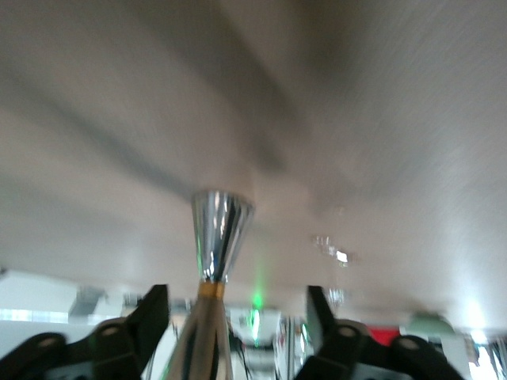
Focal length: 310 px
Prompt: Report the horizontal and vertical correction that brings the gripper in line with the flared spout at pixel (x=218, y=229). I need it in centimetres. Count right and up as positive.
Response: -1.2, +4.0

Prompt: The flared spout at pixel (x=218, y=229): still ahead of the fingertips after they advance 4 cm in the direction they face?
Response: No

